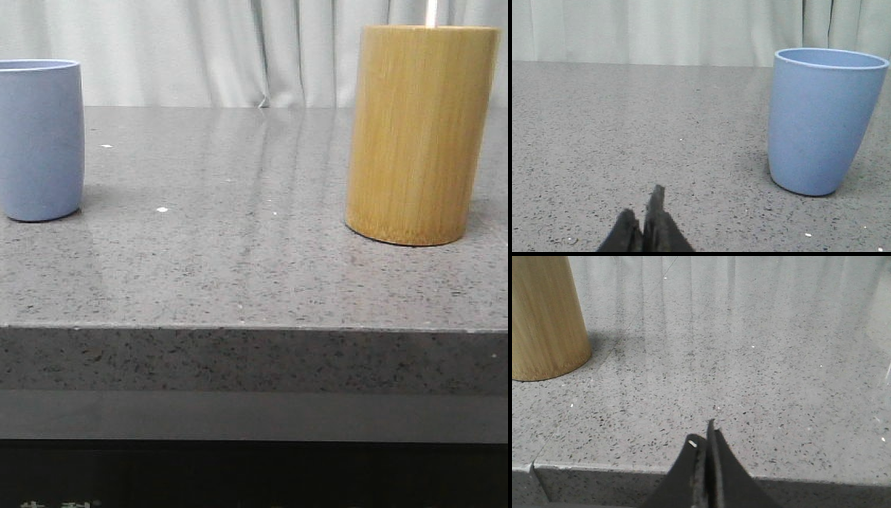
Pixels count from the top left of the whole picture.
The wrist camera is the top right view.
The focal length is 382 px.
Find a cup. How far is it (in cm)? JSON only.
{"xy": [820, 119], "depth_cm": 27.2}
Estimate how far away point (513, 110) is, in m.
0.49
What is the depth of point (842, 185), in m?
0.33
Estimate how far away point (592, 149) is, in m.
0.38
